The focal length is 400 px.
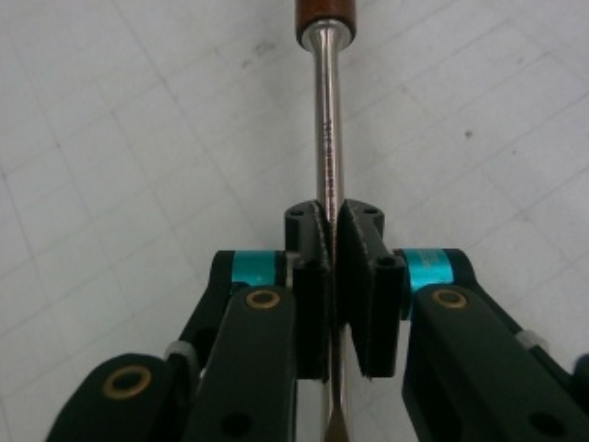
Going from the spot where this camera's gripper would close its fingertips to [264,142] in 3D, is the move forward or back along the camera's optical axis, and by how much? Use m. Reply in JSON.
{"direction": "forward", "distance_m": 0.029}

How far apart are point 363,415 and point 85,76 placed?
0.162 metres

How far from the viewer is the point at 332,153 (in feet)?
0.323

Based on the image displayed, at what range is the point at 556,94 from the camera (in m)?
0.134

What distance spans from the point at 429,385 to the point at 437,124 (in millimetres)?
96

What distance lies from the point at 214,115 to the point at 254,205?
4.1cm

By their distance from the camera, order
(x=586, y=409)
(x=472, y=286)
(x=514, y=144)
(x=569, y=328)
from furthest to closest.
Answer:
(x=514, y=144)
(x=569, y=328)
(x=472, y=286)
(x=586, y=409)

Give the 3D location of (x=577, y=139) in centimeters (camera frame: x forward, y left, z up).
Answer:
(12.8, -9.0, 2.6)

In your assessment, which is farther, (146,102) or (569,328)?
(146,102)

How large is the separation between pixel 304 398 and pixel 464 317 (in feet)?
0.161

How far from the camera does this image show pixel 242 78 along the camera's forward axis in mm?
152

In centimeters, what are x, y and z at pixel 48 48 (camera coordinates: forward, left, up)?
(17.1, 10.7, 7.5)

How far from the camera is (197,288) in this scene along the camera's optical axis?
12.6 cm

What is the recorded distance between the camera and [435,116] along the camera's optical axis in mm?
136

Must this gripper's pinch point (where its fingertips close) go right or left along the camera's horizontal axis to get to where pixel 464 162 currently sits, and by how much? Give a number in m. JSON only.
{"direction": "right", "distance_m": 0.048}

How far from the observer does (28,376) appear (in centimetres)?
12.3

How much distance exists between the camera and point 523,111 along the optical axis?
0.133 metres

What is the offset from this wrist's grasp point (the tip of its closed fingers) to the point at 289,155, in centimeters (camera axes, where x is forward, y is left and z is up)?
(2.6, 0.9, 2.9)

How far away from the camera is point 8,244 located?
14.0 centimetres

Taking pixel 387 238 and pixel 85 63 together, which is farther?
pixel 85 63

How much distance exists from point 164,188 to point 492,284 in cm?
11.0

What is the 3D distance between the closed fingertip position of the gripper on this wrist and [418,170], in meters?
0.044

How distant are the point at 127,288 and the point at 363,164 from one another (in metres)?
0.087

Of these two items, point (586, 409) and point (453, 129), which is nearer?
point (586, 409)

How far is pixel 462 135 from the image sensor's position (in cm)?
13.3

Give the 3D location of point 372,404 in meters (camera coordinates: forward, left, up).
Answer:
(0.095, -0.019, -0.044)

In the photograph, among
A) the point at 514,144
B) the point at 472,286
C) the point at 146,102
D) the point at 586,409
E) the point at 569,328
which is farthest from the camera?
the point at 146,102
